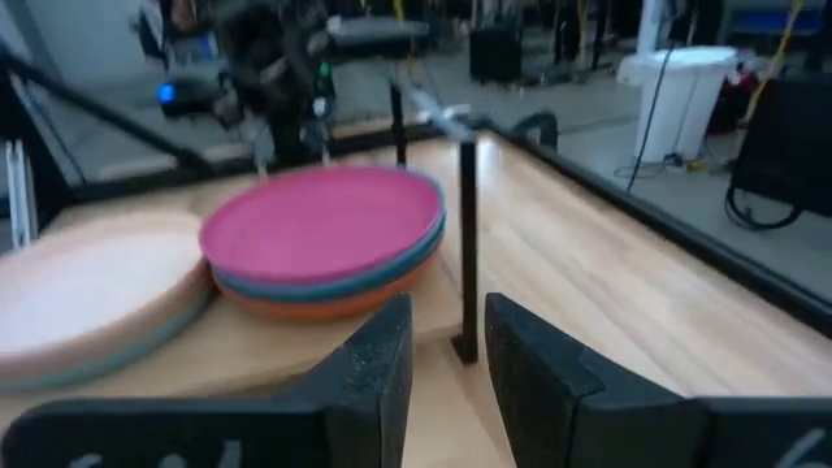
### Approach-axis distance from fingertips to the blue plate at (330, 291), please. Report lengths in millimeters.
152 millimeters

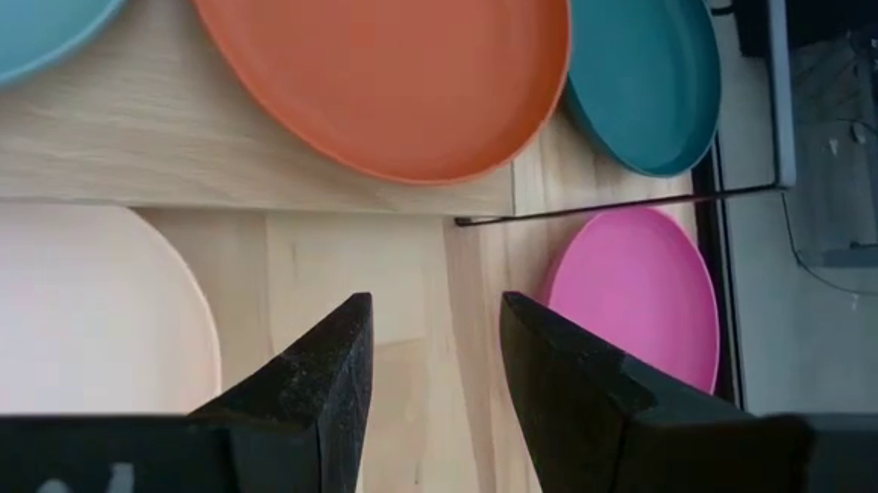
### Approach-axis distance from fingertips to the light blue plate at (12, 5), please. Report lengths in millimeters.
94 millimeters

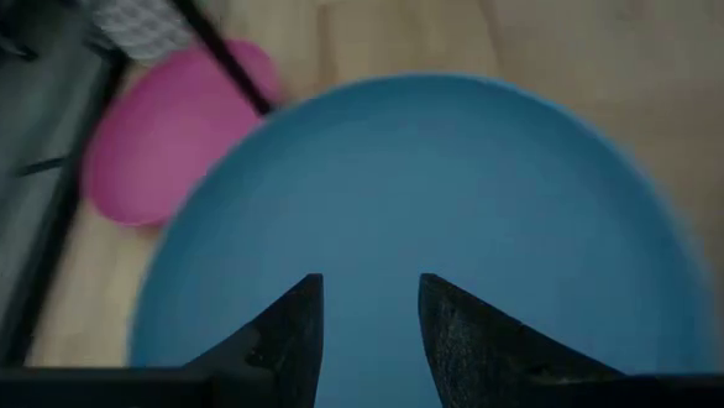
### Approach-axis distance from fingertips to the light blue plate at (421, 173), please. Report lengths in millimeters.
93 millimeters

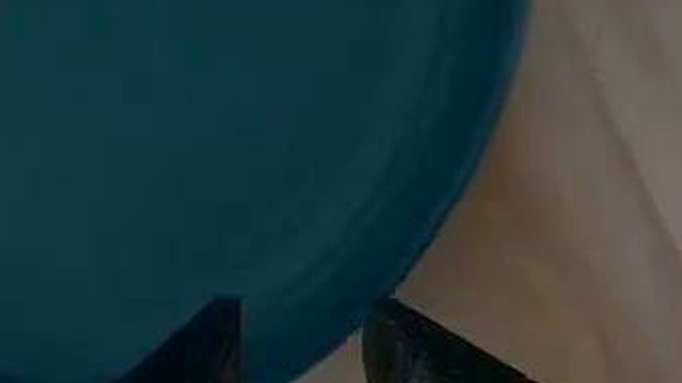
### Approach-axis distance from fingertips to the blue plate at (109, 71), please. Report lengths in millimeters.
53 millimeters

